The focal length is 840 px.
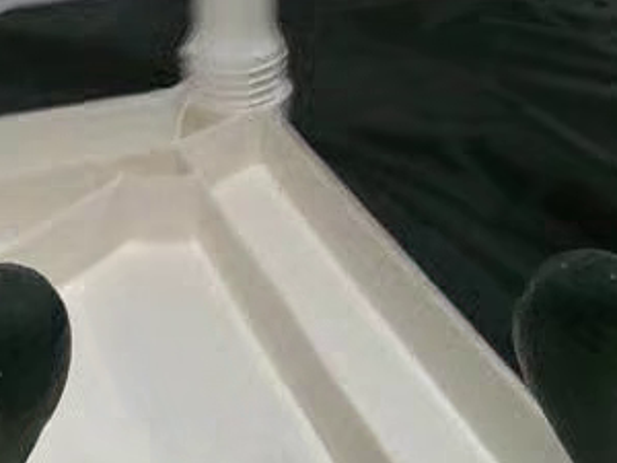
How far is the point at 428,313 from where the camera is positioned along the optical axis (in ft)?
0.992

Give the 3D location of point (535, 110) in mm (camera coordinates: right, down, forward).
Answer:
(123, -66, 474)

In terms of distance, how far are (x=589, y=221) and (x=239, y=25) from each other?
18.3 cm

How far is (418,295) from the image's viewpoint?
1.011 feet

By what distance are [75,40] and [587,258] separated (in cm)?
43.5

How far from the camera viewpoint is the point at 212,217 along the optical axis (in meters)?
0.351

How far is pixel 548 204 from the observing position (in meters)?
0.401

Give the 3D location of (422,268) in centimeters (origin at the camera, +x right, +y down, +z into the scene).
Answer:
(4.7, 1.5, 35.5)

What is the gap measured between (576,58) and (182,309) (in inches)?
13.27

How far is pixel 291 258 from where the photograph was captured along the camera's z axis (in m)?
0.338

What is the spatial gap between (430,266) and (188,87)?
14.4cm

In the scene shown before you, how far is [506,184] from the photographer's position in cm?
41.0

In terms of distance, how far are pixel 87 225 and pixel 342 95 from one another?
17.3 centimetres

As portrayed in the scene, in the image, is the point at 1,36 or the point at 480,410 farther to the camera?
the point at 1,36

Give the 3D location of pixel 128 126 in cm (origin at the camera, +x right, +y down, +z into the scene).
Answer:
(-8.4, -4.9, 38.7)

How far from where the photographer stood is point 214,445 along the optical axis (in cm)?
27.2

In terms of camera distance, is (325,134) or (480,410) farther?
(325,134)

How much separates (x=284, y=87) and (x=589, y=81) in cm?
20.7

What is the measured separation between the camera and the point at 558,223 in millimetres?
390

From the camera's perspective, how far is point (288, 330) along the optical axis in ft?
1.006
